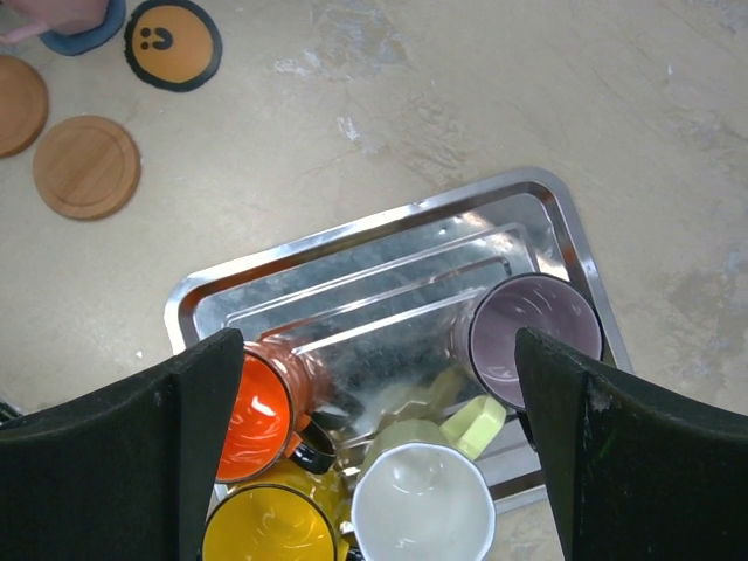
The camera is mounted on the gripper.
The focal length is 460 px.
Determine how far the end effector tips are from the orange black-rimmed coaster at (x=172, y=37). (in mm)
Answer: Roughly 391 millimeters.
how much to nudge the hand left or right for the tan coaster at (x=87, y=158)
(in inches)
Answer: 9.9 inches to the left.
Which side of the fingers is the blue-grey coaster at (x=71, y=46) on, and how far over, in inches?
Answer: 10.7 inches to the left.
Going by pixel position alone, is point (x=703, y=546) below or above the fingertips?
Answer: Below.
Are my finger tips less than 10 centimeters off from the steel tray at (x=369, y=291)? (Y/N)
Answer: N.
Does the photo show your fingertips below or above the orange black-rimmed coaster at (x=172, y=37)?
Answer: Below.
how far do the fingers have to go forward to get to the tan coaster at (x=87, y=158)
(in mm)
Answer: Roughly 248 millimeters.
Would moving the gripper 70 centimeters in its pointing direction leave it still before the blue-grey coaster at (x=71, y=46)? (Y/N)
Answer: N.
